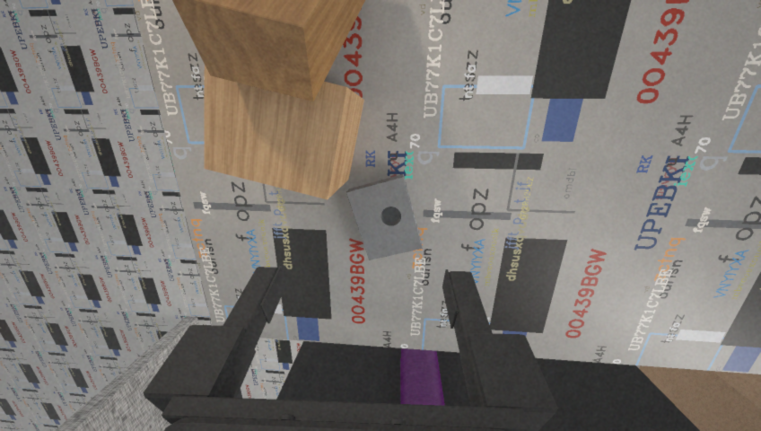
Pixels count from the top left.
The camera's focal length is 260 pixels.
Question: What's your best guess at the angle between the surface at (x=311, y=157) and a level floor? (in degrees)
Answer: 0°

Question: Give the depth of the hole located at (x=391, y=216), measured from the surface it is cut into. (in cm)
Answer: 1.3 centimeters

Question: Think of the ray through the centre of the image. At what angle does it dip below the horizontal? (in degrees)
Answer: 71°

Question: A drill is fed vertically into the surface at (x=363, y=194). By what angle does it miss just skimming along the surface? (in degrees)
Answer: 90°

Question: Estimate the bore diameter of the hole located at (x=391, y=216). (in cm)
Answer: 2.2 centimeters

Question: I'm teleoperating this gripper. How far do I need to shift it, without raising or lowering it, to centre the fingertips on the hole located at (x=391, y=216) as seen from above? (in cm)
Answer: 1.6 centimeters

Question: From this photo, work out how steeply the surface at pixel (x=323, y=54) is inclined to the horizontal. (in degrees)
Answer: 90°

